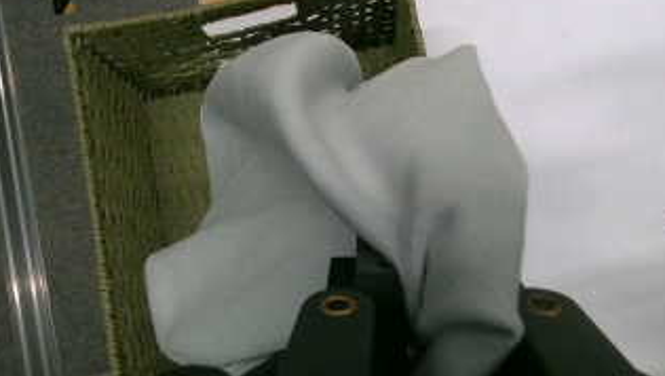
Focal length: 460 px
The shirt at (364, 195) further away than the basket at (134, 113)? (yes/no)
No

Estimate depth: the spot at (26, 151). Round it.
Approximately 121 centimeters

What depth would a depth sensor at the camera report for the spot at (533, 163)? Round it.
Approximately 42 centimeters

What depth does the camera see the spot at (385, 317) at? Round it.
Approximately 8 centimeters

